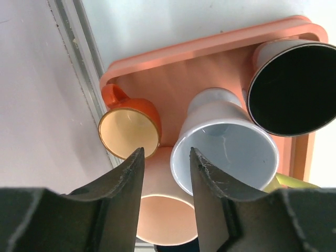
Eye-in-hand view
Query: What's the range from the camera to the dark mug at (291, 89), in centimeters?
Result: 18.7 centimeters
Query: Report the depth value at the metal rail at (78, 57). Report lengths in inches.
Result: 11.6 inches
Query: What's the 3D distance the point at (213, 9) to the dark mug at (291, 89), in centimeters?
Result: 11.0 centimeters
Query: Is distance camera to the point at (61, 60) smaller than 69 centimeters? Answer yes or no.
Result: yes
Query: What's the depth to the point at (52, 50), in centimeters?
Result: 26.4 centimeters
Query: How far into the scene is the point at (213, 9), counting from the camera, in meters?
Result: 0.207 meters
